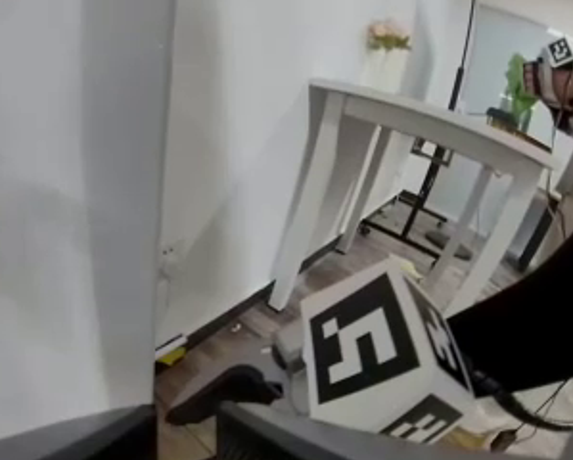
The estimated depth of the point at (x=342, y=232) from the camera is 65.9 inches.
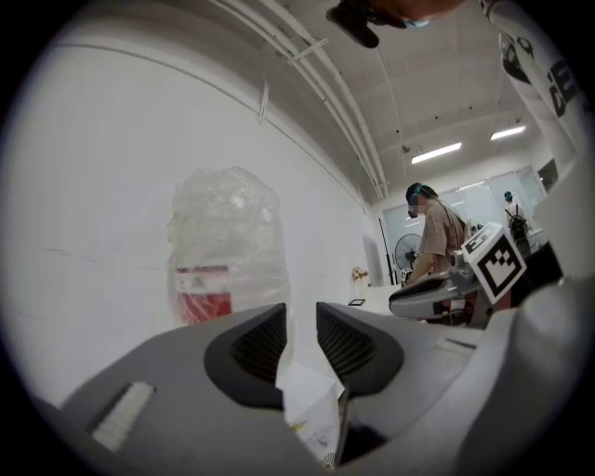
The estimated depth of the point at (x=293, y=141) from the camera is 40.3 inches.
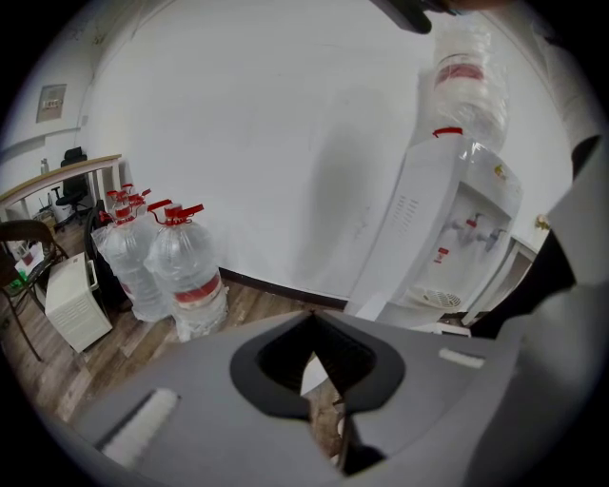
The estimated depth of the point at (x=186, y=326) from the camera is 16.9 inches.
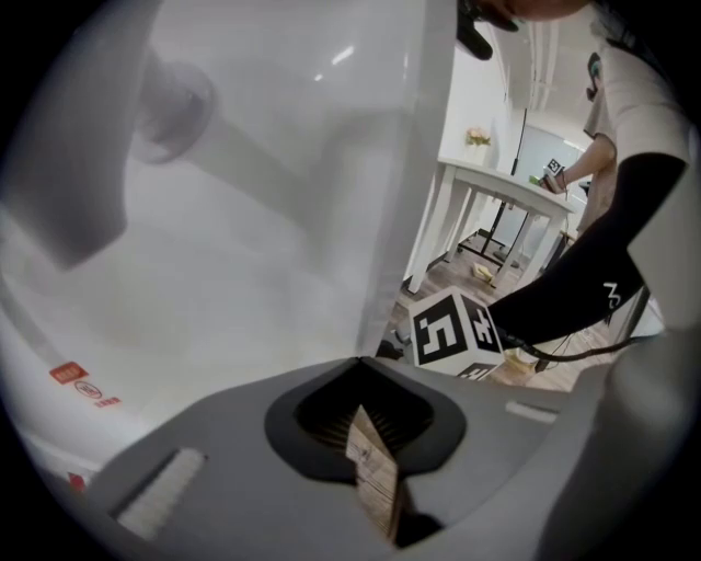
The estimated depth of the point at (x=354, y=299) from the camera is 3.6 inches.
